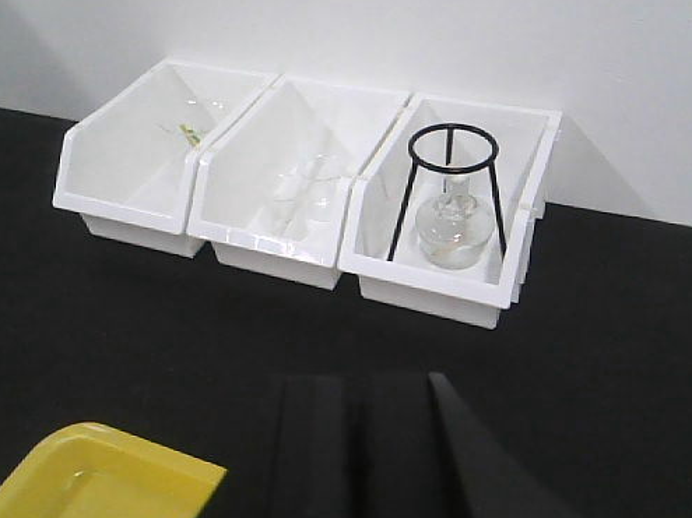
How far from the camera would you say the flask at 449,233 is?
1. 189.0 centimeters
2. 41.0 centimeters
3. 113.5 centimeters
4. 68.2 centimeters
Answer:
4. 68.2 centimeters
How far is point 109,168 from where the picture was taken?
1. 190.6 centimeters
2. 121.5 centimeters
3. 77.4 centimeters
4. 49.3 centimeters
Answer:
3. 77.4 centimeters
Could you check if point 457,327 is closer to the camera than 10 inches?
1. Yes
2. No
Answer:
2. No
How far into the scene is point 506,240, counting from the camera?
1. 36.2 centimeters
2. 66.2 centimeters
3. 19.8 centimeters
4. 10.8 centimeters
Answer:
2. 66.2 centimeters
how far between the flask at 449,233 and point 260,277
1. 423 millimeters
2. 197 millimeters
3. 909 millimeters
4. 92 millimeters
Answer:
2. 197 millimeters
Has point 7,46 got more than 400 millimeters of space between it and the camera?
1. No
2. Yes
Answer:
2. Yes
